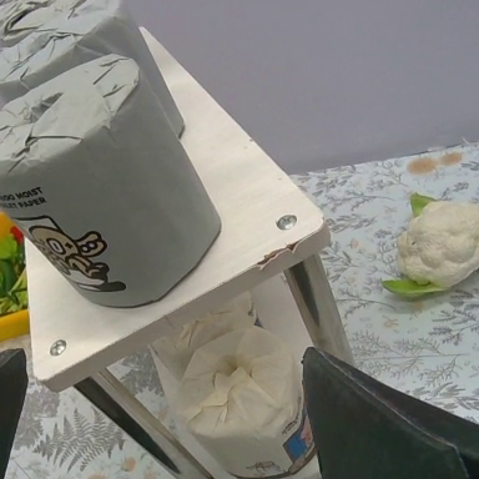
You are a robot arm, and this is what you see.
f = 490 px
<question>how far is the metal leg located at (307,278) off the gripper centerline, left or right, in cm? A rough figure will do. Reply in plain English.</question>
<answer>9 centimeters to the right, more or less.</answer>
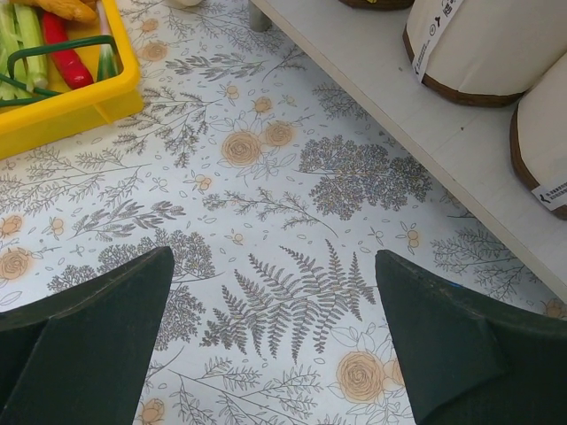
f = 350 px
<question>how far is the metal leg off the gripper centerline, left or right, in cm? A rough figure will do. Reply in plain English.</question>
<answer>2 centimeters to the left, more or less.</answer>
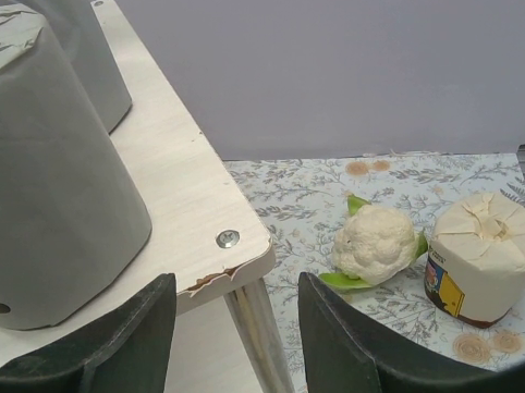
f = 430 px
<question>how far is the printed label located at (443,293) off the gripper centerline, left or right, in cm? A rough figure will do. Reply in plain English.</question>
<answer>24 centimeters to the right, more or less.</answer>
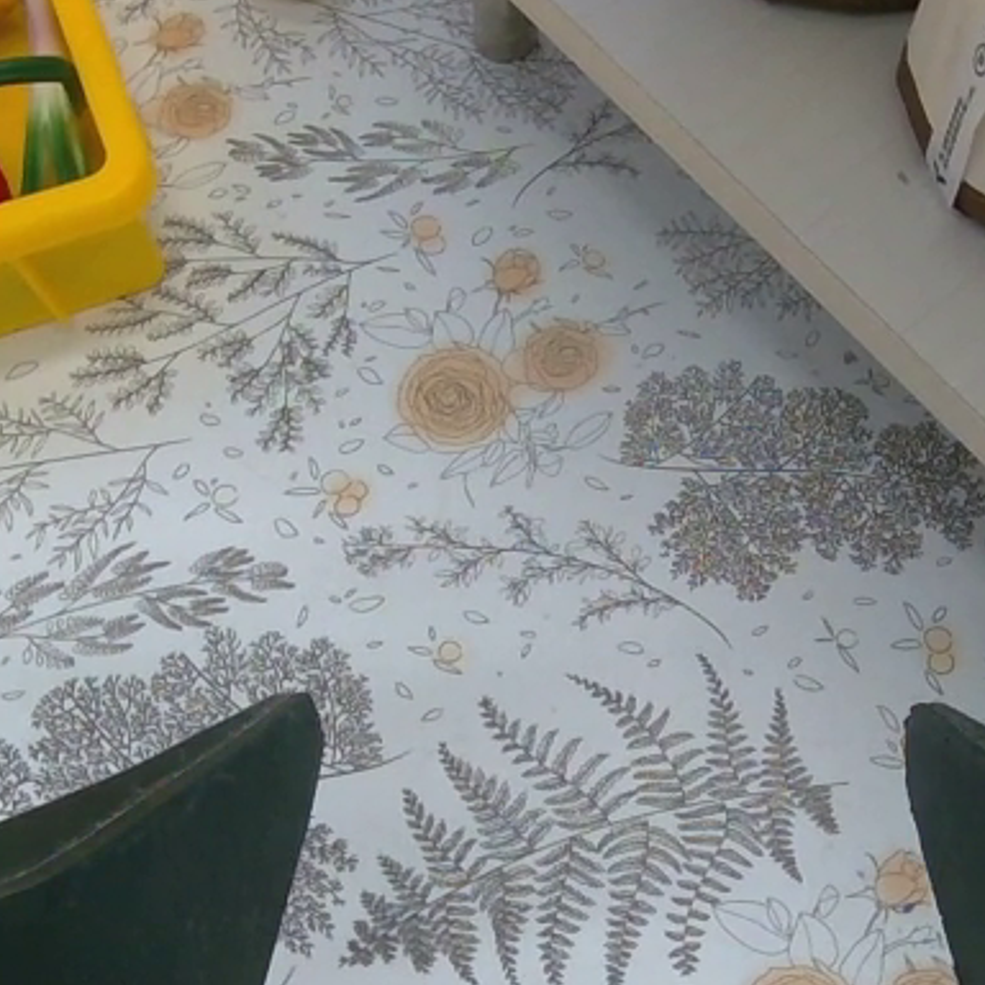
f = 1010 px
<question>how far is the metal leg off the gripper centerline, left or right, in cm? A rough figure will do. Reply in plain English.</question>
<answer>5 centimeters to the left, more or less.</answer>
